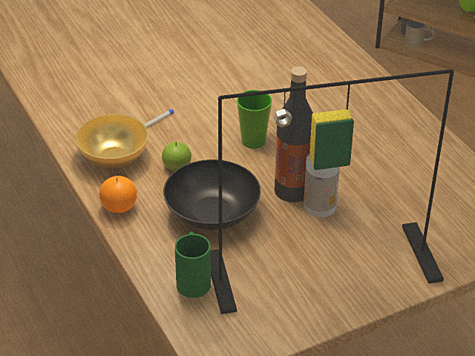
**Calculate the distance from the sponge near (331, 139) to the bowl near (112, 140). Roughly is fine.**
0.7 m

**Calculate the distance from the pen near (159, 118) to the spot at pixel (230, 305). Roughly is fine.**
0.6 m

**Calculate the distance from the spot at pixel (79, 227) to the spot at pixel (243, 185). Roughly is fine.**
1.1 m

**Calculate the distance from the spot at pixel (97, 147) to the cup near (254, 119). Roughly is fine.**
0.3 m

